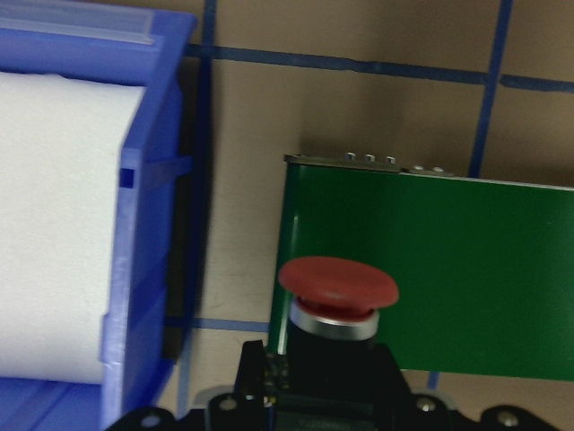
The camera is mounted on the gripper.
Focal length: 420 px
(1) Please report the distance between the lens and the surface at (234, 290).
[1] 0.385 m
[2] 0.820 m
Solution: [1]
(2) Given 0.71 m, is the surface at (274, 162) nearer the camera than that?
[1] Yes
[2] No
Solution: [1]
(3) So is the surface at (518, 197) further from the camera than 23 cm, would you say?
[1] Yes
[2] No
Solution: [1]
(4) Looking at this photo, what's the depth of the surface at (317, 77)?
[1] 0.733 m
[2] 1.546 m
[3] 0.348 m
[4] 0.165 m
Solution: [3]
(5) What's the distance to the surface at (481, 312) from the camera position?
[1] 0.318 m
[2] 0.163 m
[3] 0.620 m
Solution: [1]
